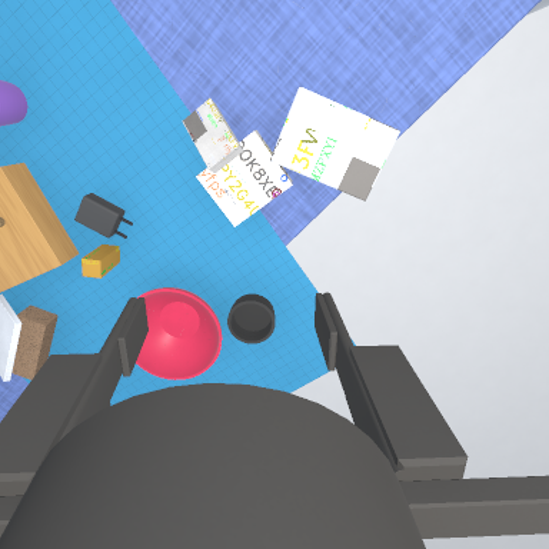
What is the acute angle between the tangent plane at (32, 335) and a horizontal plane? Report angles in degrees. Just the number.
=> 0
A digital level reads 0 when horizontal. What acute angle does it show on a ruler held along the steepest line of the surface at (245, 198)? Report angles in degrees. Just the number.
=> 0
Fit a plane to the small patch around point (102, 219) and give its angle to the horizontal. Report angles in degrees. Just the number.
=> 0
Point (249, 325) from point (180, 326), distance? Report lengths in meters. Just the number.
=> 0.094
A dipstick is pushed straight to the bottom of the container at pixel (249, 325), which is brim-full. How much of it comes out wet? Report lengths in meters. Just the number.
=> 0.024
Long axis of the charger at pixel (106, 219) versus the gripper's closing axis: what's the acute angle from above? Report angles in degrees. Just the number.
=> 29
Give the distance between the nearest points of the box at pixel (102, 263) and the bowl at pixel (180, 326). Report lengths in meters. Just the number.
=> 0.045
